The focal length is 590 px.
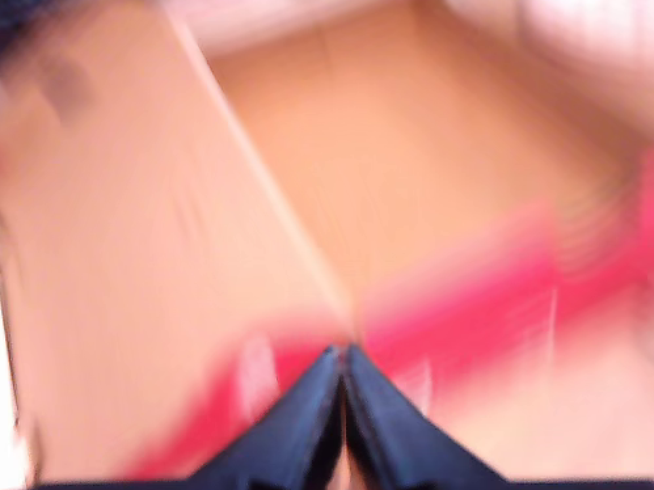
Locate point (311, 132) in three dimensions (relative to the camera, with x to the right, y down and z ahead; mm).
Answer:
(-12, -89, 465)

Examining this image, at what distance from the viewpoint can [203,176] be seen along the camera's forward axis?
12.59 inches

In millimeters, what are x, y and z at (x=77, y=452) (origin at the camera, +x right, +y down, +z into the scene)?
(-120, 100, 288)

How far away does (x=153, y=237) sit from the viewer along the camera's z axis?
323 millimetres

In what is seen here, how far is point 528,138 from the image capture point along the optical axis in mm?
422

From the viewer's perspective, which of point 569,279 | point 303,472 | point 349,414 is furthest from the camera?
point 569,279

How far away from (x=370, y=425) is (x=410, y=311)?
141mm

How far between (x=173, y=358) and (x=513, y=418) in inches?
6.57

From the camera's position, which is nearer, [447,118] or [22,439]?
[22,439]

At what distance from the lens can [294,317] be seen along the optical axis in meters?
0.243

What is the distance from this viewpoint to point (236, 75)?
0.496 meters

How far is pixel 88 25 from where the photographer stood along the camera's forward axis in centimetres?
45.2

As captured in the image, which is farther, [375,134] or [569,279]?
[375,134]

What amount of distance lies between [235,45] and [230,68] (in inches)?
0.82

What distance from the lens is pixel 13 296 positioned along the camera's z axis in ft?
1.240

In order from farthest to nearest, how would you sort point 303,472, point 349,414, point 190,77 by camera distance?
point 190,77 → point 349,414 → point 303,472

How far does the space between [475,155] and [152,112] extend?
0.221 metres

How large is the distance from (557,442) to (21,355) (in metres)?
0.296

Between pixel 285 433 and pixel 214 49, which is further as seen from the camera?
pixel 214 49

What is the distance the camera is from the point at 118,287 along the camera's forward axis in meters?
0.323

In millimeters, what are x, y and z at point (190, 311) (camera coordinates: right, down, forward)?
(-65, 31, 282)

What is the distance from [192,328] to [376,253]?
142 millimetres

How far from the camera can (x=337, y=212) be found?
1.331 ft
